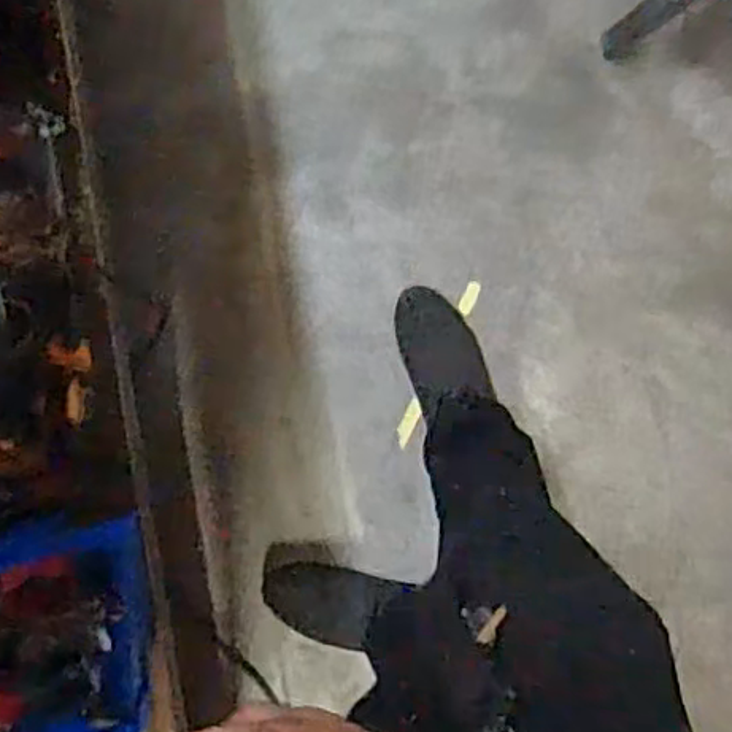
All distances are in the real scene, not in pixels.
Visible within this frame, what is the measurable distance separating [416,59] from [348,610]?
68.4 cm

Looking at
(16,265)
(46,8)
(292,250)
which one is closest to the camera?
(16,265)

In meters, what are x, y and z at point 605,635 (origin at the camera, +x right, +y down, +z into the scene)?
(0.172, 0.192, 0.690)

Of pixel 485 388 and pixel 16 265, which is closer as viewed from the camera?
pixel 16 265

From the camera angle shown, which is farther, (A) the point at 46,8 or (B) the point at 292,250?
(B) the point at 292,250

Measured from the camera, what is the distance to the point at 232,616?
119.3 centimetres

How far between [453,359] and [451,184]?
22.5cm

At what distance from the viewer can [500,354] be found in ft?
3.952

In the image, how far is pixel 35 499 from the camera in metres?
0.909

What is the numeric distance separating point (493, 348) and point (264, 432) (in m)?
0.312

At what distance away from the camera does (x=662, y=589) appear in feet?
3.967

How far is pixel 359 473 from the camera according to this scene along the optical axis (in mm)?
1183

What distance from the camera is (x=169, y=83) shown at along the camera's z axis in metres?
1.166

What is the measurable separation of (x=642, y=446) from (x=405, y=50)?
594mm

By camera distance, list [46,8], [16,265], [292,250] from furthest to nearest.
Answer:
[292,250] → [46,8] → [16,265]

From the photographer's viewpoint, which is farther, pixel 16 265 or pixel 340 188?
pixel 340 188

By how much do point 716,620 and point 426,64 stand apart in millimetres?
803

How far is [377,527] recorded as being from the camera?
1185mm

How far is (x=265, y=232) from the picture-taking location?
1173mm

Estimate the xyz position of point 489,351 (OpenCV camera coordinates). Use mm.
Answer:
(160, -20, 1203)

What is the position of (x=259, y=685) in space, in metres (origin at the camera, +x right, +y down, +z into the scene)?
(-0.132, 0.390, 1.189)

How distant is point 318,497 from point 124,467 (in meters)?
0.292

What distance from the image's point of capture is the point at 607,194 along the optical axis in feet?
3.916
